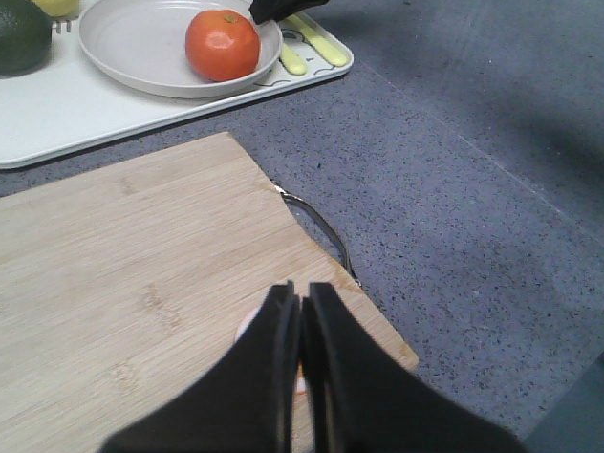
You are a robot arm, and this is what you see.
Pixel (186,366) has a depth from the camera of 265 mm.
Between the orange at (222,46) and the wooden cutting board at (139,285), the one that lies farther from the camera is the orange.
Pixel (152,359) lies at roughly 265 mm from the camera.
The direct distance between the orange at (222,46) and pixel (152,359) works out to 278 mm.
